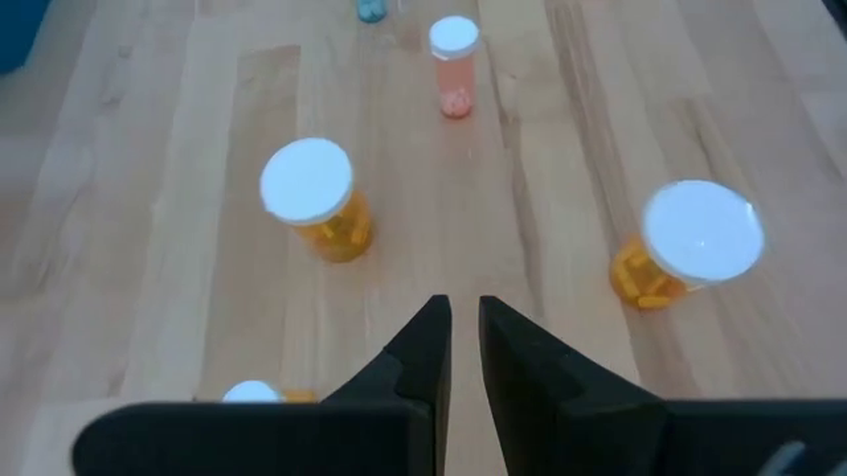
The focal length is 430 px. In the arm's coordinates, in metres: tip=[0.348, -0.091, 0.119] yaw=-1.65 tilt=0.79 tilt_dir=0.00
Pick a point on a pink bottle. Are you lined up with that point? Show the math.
Pink bottle: pixel (454, 32)
Going straight down, the gripper lands at: (465, 382)
Offset right in the picture ≈ 0.000 m
Offset up in the picture ≈ 0.175 m
Picture right, in the arm's axes = (cos(yaw), sin(yaw)) = (cos(-1.65), sin(-1.65)) = (-0.079, -0.997)
Picture up, in the arm's axes = (-sin(yaw), cos(yaw)) = (0.997, -0.079)
Move = offset right * picture right + offset up * picture up = 0.000 * (-0.079, -0.997) + 0.175 * (0.997, -0.079) = (0.174, -0.014) m
Goal = tip + move = (0.348, -0.091) + (0.174, -0.014) = (0.522, -0.105) m
Distance to move = sqrt(0.174^2 + (-0.014)^2) = 0.175 m
Lined up (within 0.02 m)? 0.175 >= 0.02, so no
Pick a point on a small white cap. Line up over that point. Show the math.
Small white cap: pixel (307, 173)
Going straight down, the gripper lands at: (465, 382)
Offset right in the picture ≈ -0.071 m
Offset up in the picture ≈ 0.086 m
Picture right, in the arm's axes = (cos(yaw), sin(yaw)) = (cos(-1.65), sin(-1.65)) = (-0.079, -0.997)
Picture up, in the arm's axes = (-sin(yaw), cos(yaw)) = (0.997, -0.079)
Move = offset right * picture right + offset up * picture up = -0.071 * (-0.079, -0.997) + 0.086 * (0.997, -0.079) = (0.091, 0.064) m
Goal = tip + move = (0.348, -0.091) + (0.091, 0.064) = (0.439, -0.027) m
Distance to move = sqrt(0.091^2 + 0.064^2) = 0.111 m
Lined up already (within 0.02 m)? 0.111 >= 0.02, so no
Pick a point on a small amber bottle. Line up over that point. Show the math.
Small amber bottle: pixel (312, 198)
Going straight down, the gripper lands at: (465, 382)
Offset right in the picture ≈ -0.067 m
Offset up in the picture ≈ 0.073 m
Picture right, in the arm's axes = (cos(yaw), sin(yaw)) = (cos(-1.65), sin(-1.65)) = (-0.079, -0.997)
Picture up, in the arm's axes = (-sin(yaw), cos(yaw)) = (0.997, -0.079)
Move = offset right * picture right + offset up * picture up = -0.067 * (-0.079, -0.997) + 0.073 * (0.997, -0.079) = (0.078, 0.061) m
Goal = tip + move = (0.348, -0.091) + (0.078, 0.061) = (0.426, -0.030) m
Distance to move = sqrt(0.078^2 + 0.061^2) = 0.099 m
Lined up already (within 0.02 m)? 0.099 >= 0.02, so no
